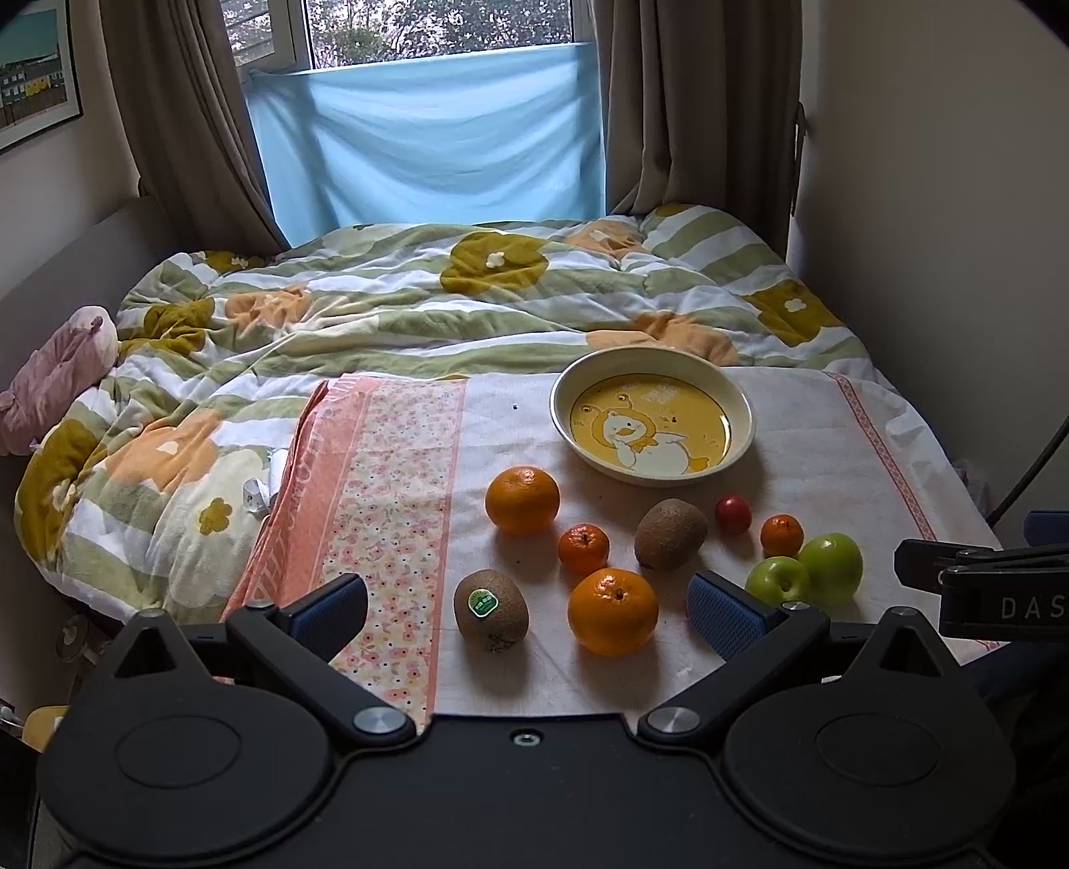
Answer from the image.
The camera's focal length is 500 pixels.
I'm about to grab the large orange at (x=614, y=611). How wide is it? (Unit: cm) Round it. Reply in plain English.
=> Looks like 6 cm.
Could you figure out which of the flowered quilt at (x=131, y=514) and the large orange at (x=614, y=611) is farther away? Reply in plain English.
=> the flowered quilt
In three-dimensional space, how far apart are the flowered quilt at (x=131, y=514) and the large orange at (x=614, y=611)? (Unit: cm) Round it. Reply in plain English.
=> approx 81 cm
